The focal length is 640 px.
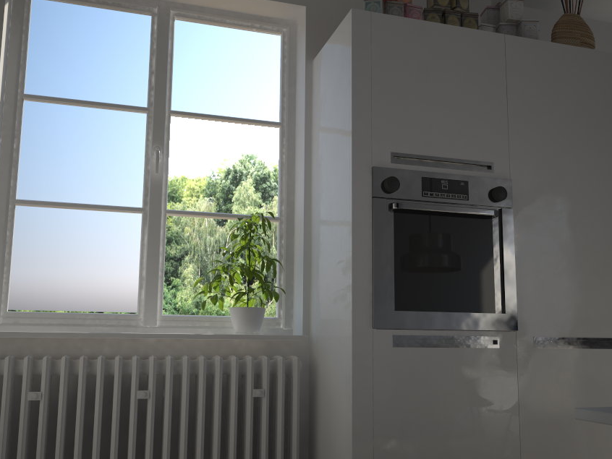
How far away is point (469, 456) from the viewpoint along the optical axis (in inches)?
93.2

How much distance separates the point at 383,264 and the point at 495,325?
516mm

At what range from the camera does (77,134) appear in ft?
9.27

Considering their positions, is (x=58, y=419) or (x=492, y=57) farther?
(x=492, y=57)

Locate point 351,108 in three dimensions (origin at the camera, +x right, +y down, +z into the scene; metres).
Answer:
(0.17, -0.46, 2.46)

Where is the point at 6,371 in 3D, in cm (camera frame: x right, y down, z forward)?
(-107, 51, 228)

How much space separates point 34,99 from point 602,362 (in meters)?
2.64

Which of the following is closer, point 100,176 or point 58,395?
point 58,395

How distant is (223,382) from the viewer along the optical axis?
8.68ft

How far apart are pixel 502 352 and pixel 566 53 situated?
1.33 metres

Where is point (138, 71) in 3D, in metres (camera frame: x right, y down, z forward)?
(-0.77, -0.72, 2.95)

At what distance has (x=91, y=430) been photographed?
2469 millimetres

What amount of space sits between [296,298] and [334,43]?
44.1 inches

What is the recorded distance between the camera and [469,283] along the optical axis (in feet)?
8.15

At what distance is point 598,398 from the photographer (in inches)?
101

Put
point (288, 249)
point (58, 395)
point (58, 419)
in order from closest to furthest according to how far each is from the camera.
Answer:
point (58, 419), point (58, 395), point (288, 249)

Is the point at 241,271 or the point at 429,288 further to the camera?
the point at 241,271

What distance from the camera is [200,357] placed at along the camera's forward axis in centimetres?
252

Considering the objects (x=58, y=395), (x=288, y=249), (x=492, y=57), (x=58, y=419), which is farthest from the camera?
(x=288, y=249)

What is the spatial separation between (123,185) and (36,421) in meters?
1.04

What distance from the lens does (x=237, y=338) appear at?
2.61 meters

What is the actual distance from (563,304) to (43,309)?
214cm

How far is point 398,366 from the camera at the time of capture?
2340 millimetres
